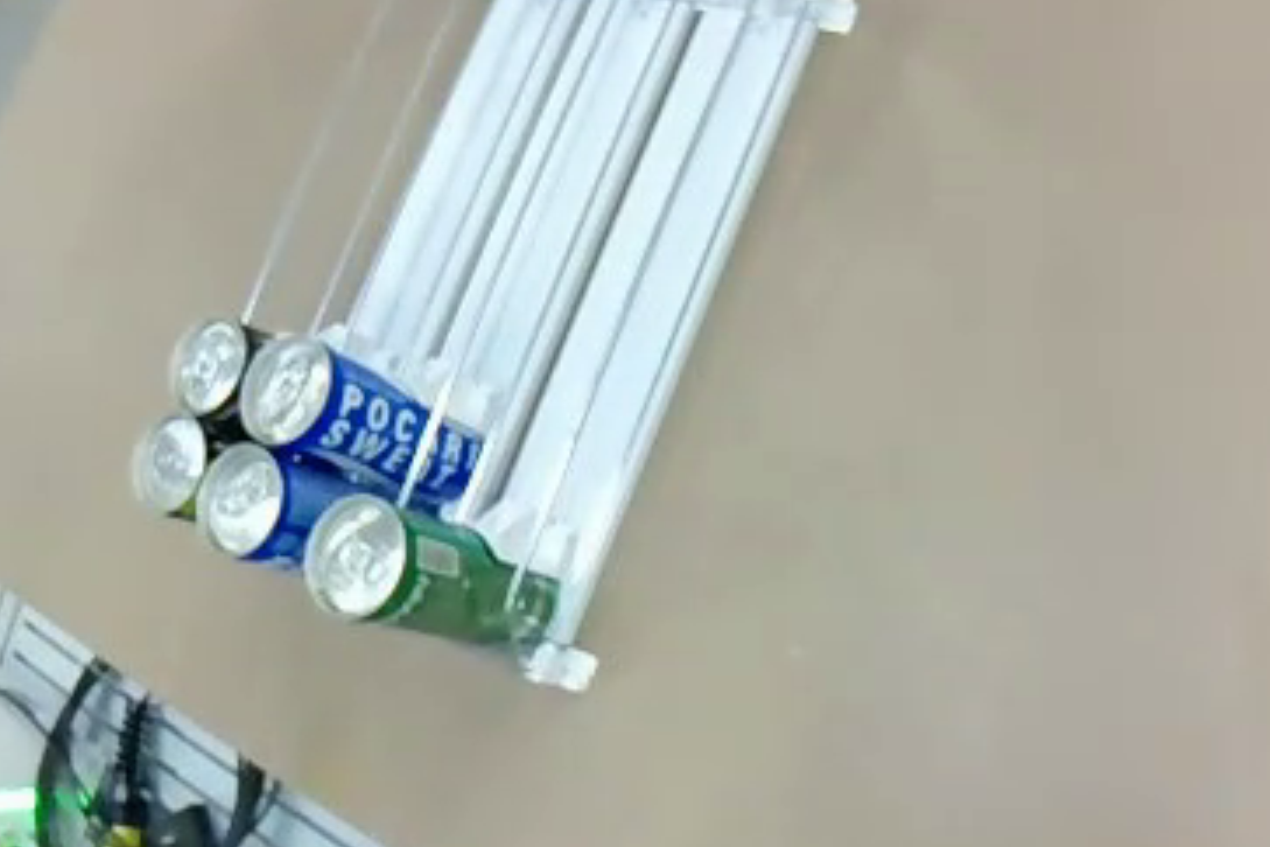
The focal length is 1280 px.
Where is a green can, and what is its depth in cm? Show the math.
Pixel: (379, 561)
Edge pixels: (418, 628), (444, 522)
Apparent size = √((444 - 418)² + (628 - 522)²) = 109 px
True size ≈ 4.6 cm
Depth = focal length · true size / apparent size = 1280 · 4.6 / 109 = 54.0 cm
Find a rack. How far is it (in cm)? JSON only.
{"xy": [537, 288], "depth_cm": 66.7}
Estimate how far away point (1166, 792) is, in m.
0.49
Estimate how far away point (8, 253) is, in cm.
92.5
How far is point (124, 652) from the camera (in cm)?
77.7
